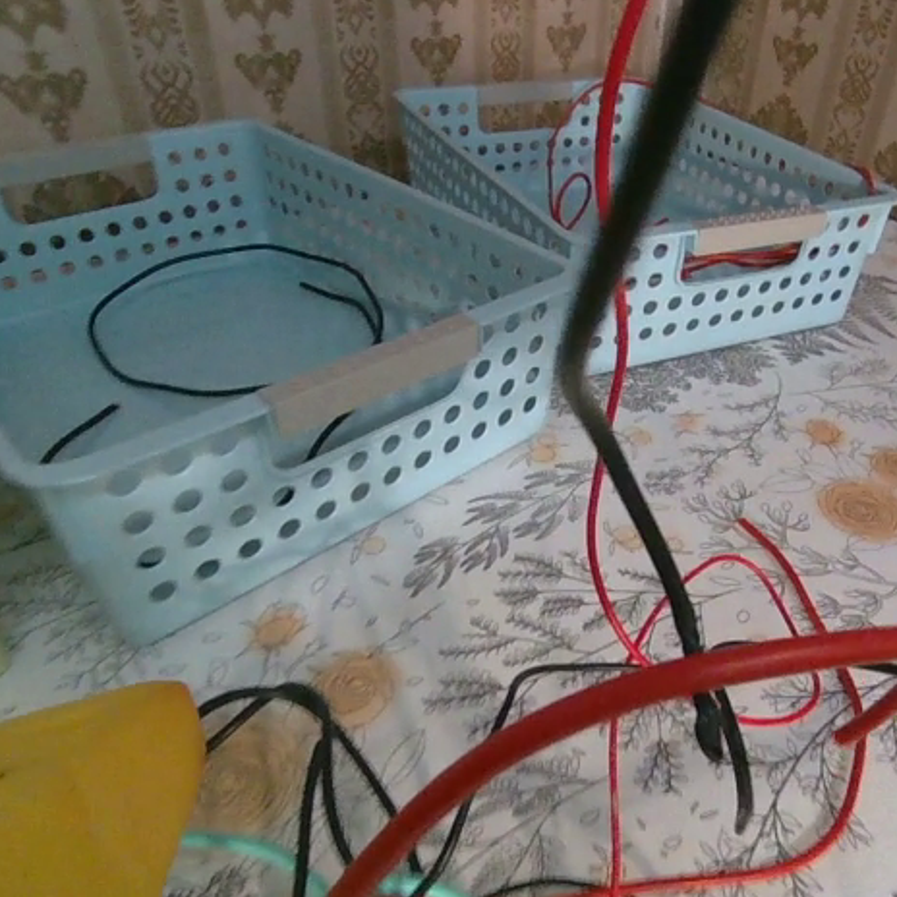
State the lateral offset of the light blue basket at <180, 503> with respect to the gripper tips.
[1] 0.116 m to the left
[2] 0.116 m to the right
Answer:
1
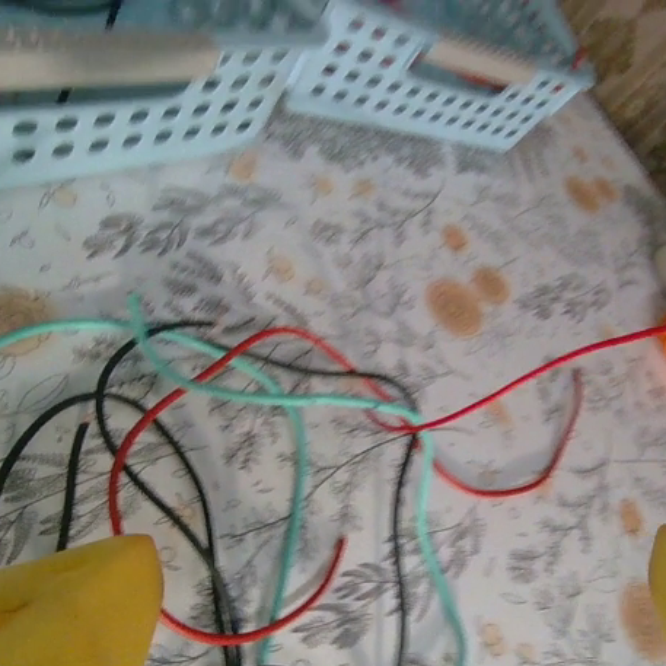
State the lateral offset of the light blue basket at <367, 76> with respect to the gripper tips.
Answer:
0.018 m to the left.
